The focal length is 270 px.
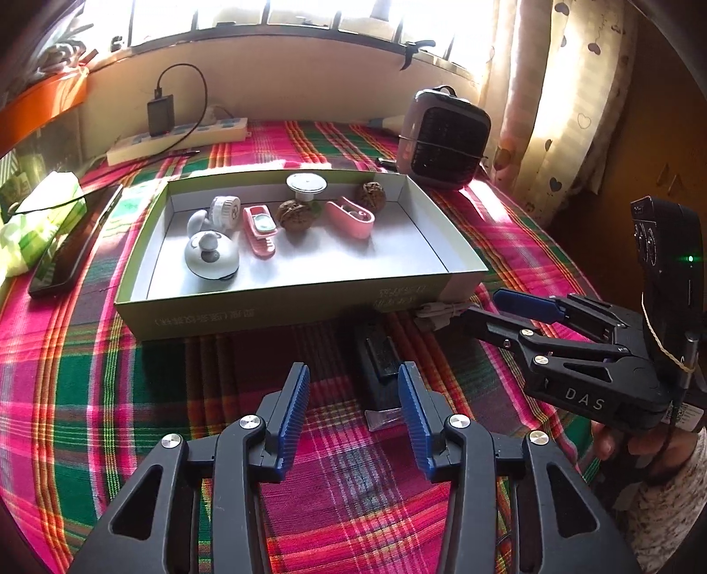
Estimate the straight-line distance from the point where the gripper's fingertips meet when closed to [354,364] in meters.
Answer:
0.023

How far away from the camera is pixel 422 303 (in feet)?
0.600

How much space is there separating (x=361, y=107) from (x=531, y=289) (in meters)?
0.496

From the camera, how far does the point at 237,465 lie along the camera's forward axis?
5.8cm

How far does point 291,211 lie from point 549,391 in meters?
0.204

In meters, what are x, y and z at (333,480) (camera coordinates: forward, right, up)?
(0.111, -0.010, -0.087)

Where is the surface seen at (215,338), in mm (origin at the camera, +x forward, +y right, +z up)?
(145, -82, -22)

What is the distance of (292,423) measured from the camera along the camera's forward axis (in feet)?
0.281

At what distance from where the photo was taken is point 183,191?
198 mm

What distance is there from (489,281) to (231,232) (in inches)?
9.16

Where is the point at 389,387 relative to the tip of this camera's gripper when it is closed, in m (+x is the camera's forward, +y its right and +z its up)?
(-0.001, 0.018, -0.008)

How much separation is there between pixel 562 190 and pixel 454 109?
70.6cm

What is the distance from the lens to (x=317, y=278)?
190 mm

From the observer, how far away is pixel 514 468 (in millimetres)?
61

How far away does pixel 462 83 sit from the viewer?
1.545 feet

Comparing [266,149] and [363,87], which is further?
[363,87]

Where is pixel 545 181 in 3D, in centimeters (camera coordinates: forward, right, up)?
(66.8, 62.7, 38.9)

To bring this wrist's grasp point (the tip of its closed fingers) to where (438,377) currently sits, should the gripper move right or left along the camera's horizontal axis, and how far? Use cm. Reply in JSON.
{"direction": "right", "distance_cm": 5.3}

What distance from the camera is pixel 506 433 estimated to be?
0.140 metres

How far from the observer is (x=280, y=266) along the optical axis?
0.626 feet

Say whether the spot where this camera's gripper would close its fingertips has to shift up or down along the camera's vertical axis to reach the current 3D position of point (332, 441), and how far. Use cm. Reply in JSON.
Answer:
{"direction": "down", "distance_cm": 3.6}

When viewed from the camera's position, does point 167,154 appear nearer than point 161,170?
No

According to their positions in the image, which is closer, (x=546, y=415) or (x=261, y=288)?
(x=261, y=288)

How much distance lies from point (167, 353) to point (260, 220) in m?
0.112

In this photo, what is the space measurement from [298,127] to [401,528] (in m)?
0.566

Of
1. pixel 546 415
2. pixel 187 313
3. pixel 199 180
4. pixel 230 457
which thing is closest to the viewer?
pixel 230 457

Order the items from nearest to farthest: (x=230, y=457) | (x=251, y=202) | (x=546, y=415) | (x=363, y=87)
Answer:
(x=230, y=457)
(x=546, y=415)
(x=251, y=202)
(x=363, y=87)
